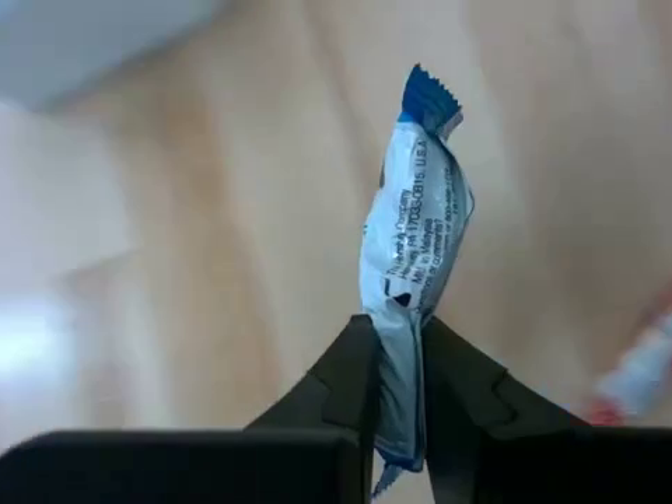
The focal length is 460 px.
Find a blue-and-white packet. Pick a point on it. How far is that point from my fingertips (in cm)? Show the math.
Where the fingertips would meet: at (391, 335), depth ≈ 11.0 cm
Blue-and-white packet: at (422, 209), depth ≈ 9.0 cm
Ahead = object depth - fingertip depth = 9.0 - 11.0 = -2.0 cm
Right of the fingertips ≈ 0.4 cm
Down from the fingertips ≈ -2.8 cm
Total distance = sqrt(ahead^2 + right^2 + down^2) = sqrt((-2.0)^2 + 0.4^2 + (-2.8)^2) = 3.5 cm
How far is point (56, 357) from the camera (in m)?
0.171
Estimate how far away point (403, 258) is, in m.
0.090
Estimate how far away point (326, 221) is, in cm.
14.4
